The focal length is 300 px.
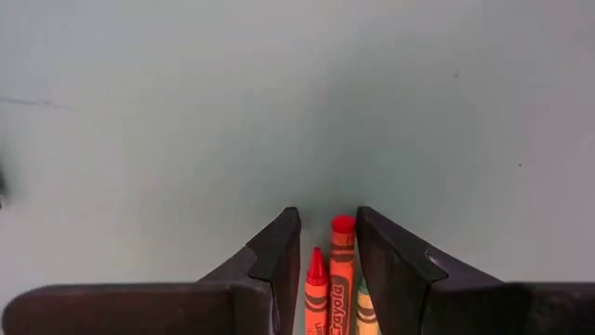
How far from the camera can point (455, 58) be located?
0.10 metres

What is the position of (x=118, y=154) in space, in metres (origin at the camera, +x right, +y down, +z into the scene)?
(-0.073, -0.006, 0.120)

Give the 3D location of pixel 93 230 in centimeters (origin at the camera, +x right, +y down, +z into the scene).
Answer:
(-9.0, 2.6, 12.9)

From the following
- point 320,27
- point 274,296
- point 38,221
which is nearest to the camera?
point 274,296

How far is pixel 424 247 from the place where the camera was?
0.07 metres

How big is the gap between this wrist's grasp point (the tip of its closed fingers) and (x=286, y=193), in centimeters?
2.0

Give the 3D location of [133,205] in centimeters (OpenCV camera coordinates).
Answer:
(-7.0, 1.5, 12.5)

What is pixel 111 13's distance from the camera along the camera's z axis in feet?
0.35

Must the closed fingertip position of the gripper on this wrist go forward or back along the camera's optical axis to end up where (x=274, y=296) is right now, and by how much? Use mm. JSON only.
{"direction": "back", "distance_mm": 49}

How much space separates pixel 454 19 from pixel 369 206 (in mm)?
70

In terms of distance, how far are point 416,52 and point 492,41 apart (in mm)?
25

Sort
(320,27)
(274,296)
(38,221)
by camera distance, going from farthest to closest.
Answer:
(38,221)
(320,27)
(274,296)

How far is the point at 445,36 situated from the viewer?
0.327ft

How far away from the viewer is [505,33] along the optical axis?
9.8 cm

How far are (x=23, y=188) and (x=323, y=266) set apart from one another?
0.13 meters

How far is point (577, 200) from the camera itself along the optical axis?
109 millimetres

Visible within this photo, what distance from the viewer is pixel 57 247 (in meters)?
0.13

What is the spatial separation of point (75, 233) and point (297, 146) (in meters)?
0.10

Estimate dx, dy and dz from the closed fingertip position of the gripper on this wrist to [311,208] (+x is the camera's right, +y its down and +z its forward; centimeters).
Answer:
(-0.6, -0.4, 0.9)

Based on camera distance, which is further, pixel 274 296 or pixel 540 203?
pixel 540 203

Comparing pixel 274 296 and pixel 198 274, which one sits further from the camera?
pixel 198 274

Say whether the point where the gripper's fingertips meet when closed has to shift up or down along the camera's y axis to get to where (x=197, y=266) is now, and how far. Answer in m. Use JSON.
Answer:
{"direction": "down", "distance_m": 0.022}

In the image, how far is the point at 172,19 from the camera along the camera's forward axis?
4.15 inches

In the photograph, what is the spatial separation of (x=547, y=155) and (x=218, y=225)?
0.414 feet

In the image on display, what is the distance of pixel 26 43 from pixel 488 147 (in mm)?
175

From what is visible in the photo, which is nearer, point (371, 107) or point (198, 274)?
point (371, 107)

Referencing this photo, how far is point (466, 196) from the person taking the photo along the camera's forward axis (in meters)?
0.11
